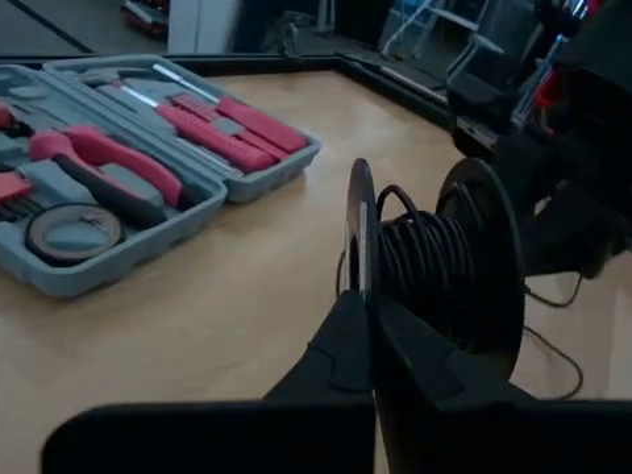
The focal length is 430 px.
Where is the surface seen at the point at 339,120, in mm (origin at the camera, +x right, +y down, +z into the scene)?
(28, -140, 512)

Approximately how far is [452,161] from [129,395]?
45.0cm

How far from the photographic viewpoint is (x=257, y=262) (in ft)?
0.880

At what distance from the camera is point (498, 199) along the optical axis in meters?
0.127

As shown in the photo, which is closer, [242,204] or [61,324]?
[61,324]

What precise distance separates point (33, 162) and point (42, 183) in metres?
0.023

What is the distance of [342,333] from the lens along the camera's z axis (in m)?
0.081

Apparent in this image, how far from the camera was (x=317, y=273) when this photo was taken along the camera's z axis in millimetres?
278

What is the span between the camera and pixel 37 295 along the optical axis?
8.02 inches

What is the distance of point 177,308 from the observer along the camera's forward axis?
0.222 m

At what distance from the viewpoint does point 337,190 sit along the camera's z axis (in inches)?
14.69

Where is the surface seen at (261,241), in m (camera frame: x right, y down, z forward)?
(-0.036, 0.003, 0.286)

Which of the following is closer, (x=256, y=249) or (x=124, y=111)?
(x=256, y=249)

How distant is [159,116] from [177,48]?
2.681 meters

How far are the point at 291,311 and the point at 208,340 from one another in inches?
2.01

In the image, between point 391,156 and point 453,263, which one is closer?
point 453,263

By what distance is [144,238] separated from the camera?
220 mm
